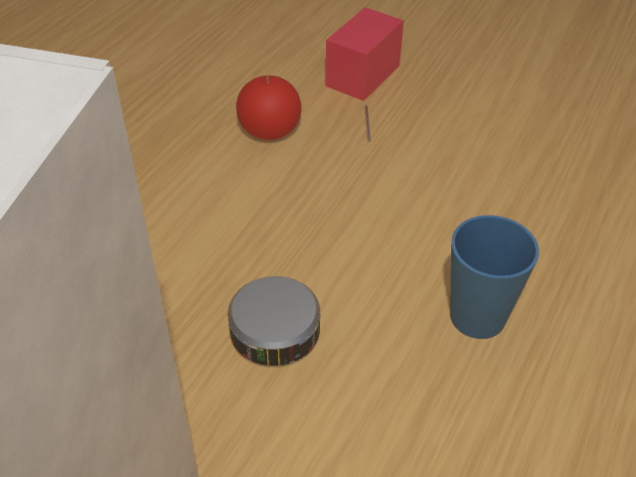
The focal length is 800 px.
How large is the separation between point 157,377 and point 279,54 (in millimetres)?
670

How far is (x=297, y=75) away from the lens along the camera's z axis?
3.435ft

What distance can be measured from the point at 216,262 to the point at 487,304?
0.279 meters

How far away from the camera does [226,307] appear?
2.553ft

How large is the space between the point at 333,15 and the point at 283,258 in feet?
1.558

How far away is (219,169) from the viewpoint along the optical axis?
91.8 cm

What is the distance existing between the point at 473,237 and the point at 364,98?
0.333 metres

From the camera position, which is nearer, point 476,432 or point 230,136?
point 476,432

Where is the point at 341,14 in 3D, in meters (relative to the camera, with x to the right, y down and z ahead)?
(0.034, -0.322, 1.151)

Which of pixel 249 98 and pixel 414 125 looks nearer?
pixel 249 98

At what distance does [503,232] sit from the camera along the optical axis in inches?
28.77

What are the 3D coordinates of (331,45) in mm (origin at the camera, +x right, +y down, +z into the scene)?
(16, -236, 981)

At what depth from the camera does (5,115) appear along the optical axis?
33.9 cm

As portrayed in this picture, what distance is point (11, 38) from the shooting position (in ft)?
3.615

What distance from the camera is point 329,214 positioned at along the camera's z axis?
868mm

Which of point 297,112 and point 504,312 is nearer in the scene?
point 504,312

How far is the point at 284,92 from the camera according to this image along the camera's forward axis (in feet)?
2.988
